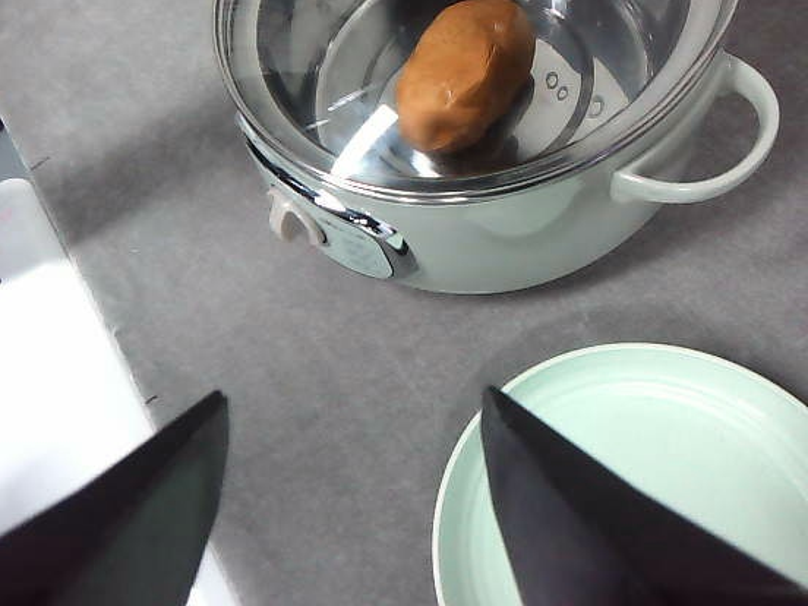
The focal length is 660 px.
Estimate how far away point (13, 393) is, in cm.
44.1
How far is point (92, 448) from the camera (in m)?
0.413
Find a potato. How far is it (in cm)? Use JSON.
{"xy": [467, 68], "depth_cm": 33.0}
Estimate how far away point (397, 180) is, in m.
0.281
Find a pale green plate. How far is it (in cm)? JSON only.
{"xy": [701, 434], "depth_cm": 33.1}
